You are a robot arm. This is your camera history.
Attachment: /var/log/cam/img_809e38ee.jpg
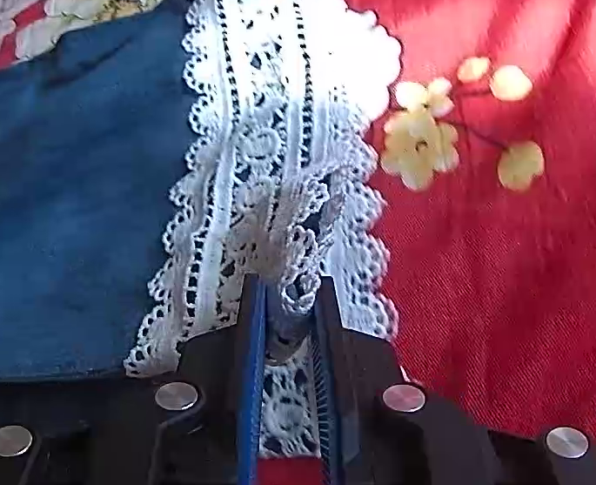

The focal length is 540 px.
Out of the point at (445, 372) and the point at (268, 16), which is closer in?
The point at (445, 372), by the look of it.
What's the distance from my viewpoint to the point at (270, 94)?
About 19.8cm.
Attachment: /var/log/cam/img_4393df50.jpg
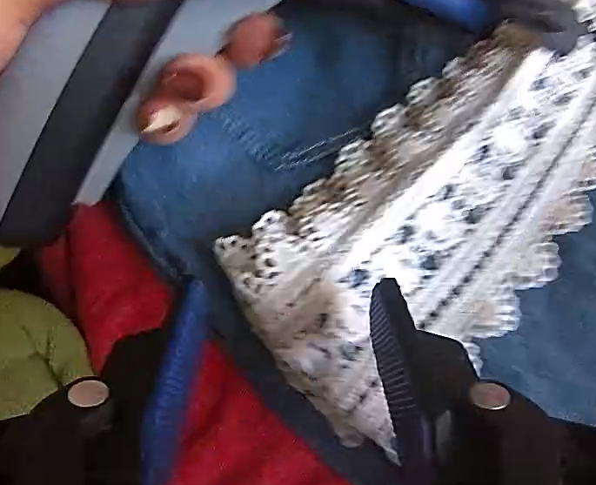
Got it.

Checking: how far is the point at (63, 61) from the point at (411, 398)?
That's roughly 10.7cm.
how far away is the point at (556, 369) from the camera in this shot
It's 13.8cm away.
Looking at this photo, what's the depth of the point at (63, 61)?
Roughly 11.6cm.
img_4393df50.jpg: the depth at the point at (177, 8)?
I'd estimate 12.1cm.
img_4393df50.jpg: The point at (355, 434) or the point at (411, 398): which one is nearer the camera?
It's the point at (411, 398).
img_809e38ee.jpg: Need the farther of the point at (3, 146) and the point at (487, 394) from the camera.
The more distant is the point at (3, 146).
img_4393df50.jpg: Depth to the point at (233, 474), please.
I'd say 15.5cm.
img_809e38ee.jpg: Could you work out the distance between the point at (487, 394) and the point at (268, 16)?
approx 17.0cm
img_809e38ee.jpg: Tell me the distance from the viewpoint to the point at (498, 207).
Approximately 16.1cm.
